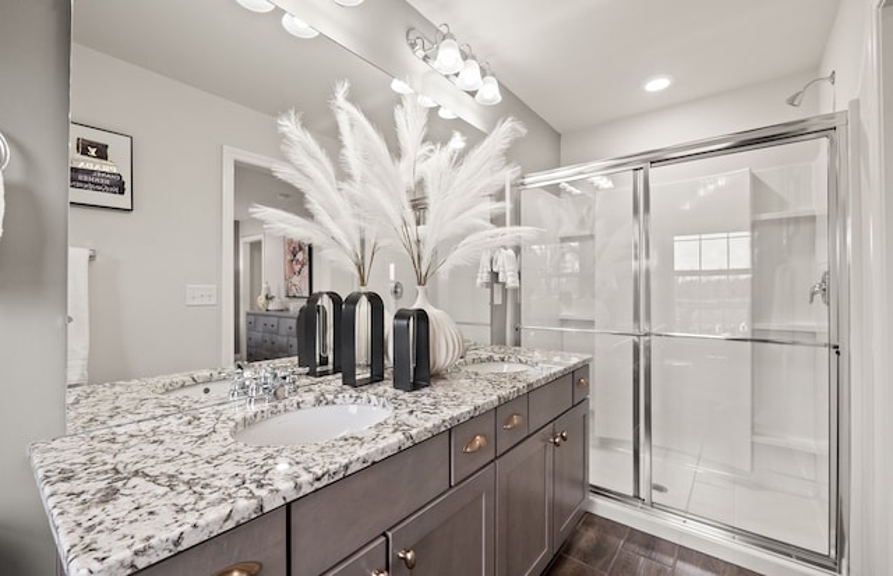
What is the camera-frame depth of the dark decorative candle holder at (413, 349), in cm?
120.6
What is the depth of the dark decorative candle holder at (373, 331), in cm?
122.9
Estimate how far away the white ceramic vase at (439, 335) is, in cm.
135.3
